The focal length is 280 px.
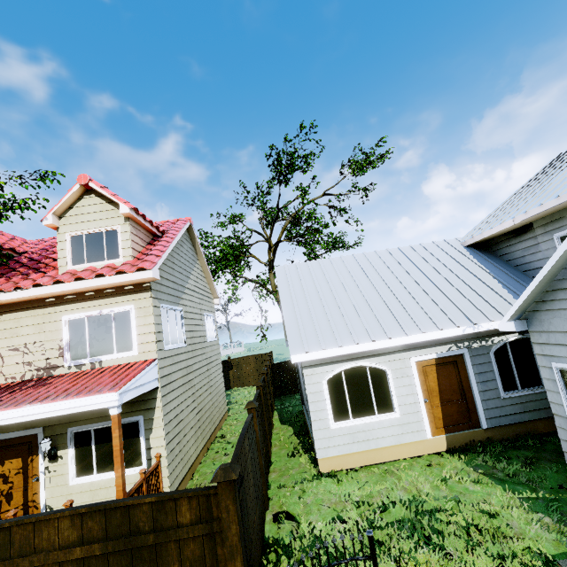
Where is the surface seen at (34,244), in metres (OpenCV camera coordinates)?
(-10.11, -1.60, 11.49)

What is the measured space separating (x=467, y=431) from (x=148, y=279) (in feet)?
32.7

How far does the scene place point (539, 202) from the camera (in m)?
8.35

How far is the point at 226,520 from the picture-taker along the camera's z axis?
12.0ft

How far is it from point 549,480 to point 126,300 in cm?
1109

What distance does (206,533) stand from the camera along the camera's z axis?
12.2 ft

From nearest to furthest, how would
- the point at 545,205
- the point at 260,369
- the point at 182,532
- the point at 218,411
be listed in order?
1. the point at 182,532
2. the point at 545,205
3. the point at 218,411
4. the point at 260,369

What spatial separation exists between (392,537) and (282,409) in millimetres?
9699

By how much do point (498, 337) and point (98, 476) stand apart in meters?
11.7

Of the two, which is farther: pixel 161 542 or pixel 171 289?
pixel 171 289

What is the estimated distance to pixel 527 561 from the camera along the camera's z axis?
176 inches

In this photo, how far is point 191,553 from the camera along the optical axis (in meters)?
3.67

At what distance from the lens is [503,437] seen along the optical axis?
26.3 feet

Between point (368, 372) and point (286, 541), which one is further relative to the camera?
point (368, 372)

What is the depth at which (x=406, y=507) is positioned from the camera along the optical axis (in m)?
6.09

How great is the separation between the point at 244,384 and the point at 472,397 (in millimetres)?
17548

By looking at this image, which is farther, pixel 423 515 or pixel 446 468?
pixel 446 468

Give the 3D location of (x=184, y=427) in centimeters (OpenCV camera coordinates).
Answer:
(-314, 457, 901)

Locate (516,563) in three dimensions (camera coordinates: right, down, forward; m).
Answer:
(3.61, 4.33, 4.39)

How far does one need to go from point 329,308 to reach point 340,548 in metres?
5.73

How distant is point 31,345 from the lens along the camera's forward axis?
7.87 m

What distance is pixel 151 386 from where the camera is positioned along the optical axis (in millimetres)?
7301

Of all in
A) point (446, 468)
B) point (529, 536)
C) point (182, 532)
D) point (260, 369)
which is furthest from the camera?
point (260, 369)
